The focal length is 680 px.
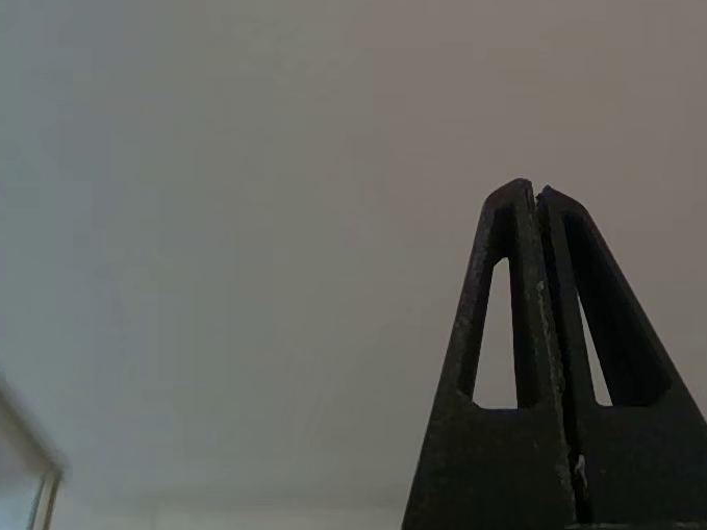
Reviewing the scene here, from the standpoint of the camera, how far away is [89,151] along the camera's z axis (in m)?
0.562

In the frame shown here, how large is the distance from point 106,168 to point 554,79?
14.08 inches

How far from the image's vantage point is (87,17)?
0.485 m

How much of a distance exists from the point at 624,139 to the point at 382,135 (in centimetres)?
18.5

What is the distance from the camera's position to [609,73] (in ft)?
1.482

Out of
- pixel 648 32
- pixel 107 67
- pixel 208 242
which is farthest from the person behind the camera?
pixel 208 242

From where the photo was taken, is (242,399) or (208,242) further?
(242,399)

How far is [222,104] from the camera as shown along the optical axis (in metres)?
0.516

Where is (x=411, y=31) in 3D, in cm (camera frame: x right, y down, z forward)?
(4.0, -16.0, 45.5)

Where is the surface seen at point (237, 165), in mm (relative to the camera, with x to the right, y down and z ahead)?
(-88, -79, 552)

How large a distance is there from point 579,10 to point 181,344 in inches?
19.39

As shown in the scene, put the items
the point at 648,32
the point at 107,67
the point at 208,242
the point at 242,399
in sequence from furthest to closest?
the point at 242,399
the point at 208,242
the point at 107,67
the point at 648,32

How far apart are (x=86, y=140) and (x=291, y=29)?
0.635 feet

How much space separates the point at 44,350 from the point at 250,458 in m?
0.256

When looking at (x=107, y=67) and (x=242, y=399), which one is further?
(x=242, y=399)

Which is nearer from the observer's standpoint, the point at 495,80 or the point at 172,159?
the point at 495,80

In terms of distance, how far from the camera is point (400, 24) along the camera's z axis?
453 mm

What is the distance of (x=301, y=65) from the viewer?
1.592 ft

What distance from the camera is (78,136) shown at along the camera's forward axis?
21.83 inches

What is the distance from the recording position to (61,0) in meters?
0.478

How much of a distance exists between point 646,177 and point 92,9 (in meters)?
0.418

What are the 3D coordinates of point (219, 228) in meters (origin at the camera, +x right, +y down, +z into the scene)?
(-0.110, -0.031, 0.600)

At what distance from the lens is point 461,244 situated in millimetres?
576
